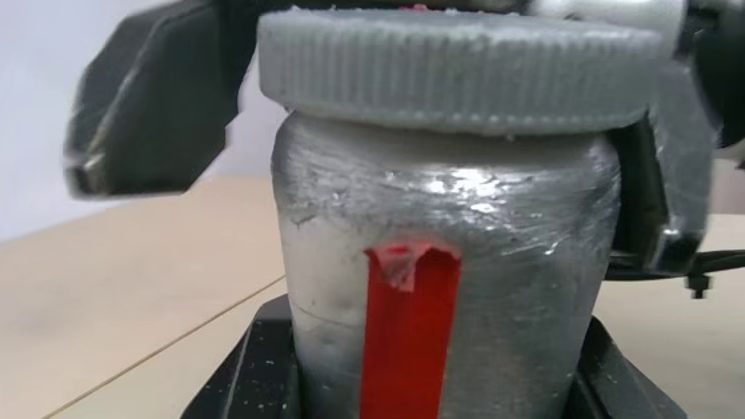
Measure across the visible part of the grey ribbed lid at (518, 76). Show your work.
Actual size ≈ 4.6 cm
Edges: (258, 62), (659, 84)
Size in pixels = √((659 - 258)² + (84 - 62)²) = 402 px
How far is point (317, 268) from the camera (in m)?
0.06
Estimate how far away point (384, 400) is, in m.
0.06
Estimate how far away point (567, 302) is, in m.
0.06
